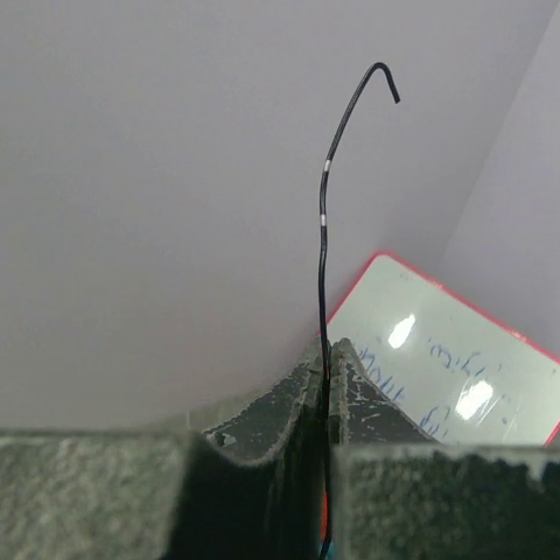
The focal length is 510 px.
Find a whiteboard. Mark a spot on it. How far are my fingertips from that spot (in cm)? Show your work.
Where the fingertips would meet: at (331, 342), depth ~ 14.9 cm
Whiteboard: at (475, 384), depth ~ 82.3 cm
Forward = object depth - fingertip depth = 82.3 - 14.9 = 67.4 cm
Right of the fingertips ~ 20.7 cm
Down from the fingertips ~ 14.8 cm
Straight-line distance = sqrt(forward**2 + right**2 + down**2) = sqrt(67.4**2 + 20.7**2 + 14.8**2) = 72.0 cm
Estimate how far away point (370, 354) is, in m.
0.885
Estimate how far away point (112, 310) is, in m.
0.640
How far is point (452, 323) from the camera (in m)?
0.859
